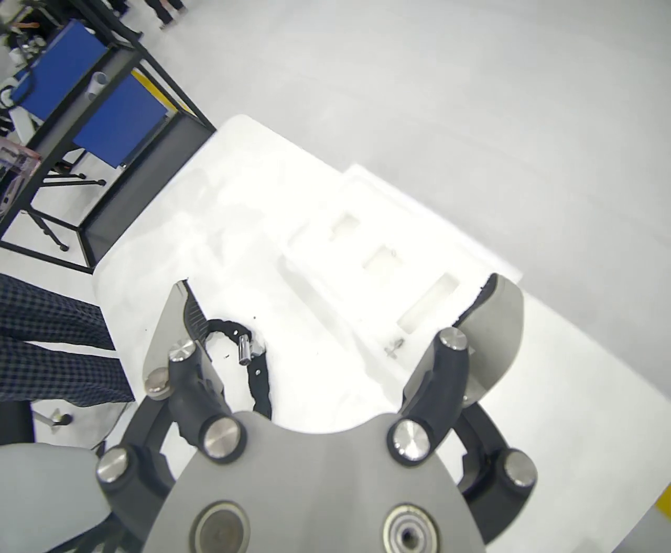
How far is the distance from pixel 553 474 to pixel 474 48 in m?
1.748

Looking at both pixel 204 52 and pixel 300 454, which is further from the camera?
pixel 204 52

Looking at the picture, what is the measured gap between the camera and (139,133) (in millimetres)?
1730

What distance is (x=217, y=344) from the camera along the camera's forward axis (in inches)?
17.91

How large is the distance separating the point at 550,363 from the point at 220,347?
0.495m

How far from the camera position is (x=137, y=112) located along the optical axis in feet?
5.411

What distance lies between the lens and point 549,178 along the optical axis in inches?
35.71

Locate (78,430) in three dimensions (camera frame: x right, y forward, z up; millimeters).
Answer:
(-1361, 1283, -901)

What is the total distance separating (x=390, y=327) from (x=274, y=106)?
1.682 metres

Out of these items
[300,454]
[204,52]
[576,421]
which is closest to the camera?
[300,454]

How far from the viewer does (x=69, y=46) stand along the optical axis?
1296mm

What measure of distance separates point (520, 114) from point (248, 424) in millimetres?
1471

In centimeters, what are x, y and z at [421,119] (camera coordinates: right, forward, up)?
(46.0, 117.2, 71.4)

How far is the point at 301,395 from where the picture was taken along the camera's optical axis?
381 mm

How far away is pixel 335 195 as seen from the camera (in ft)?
1.400

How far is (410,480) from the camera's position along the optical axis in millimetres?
52

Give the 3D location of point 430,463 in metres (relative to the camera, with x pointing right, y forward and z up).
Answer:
(0.024, 0.055, -0.045)

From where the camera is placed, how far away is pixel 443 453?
0.302 meters

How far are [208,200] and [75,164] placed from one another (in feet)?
9.303

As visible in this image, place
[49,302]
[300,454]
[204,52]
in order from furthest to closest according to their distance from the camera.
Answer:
[204,52], [49,302], [300,454]

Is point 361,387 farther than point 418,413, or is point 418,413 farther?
point 361,387

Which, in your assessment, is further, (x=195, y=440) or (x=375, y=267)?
(x=375, y=267)

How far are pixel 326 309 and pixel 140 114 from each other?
2.117 m
